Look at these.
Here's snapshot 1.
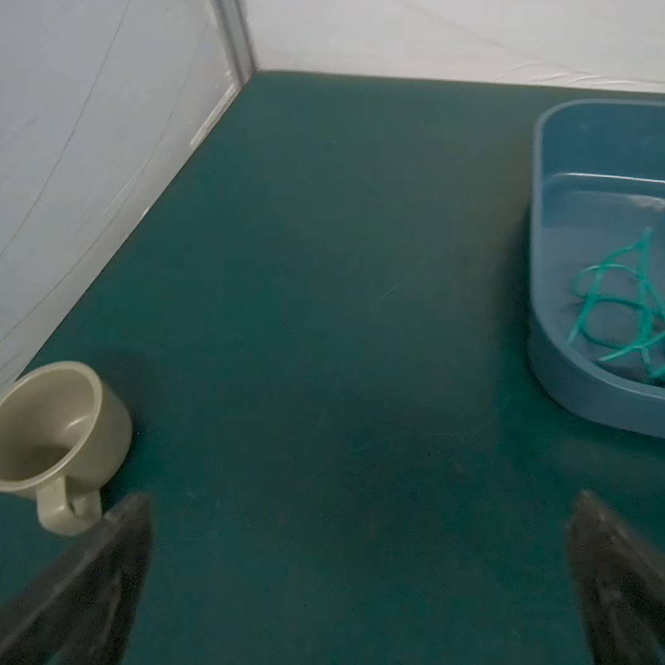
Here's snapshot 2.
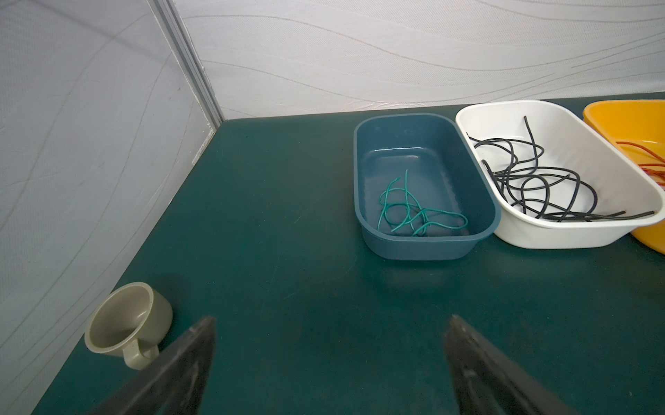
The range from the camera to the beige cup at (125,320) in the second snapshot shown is 275 mm.
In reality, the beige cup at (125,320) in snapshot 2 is 75 mm wide.
